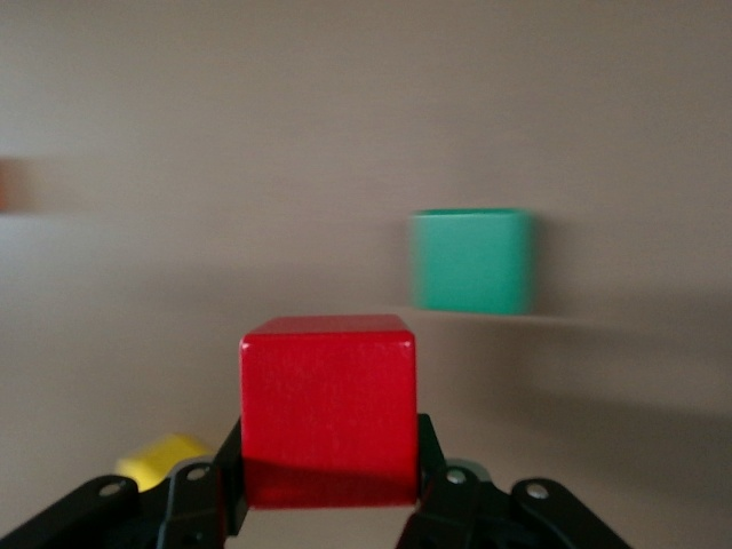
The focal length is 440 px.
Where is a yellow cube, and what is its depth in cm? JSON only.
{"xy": [161, 459], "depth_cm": 33.4}
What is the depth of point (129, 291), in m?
0.380
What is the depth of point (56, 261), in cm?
41.7
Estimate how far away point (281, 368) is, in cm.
12.8
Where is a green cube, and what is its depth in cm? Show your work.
Location: (471, 259)
Opposite edges: (475, 208), (475, 312)
Apparent size = 312 - 208 = 104 px
True size ≈ 4.9 cm
Distance from the camera = focal length * true size / apparent size = 440 * 4.9 / 104 = 20.7 cm
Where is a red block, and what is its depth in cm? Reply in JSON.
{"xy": [328, 410], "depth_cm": 12.8}
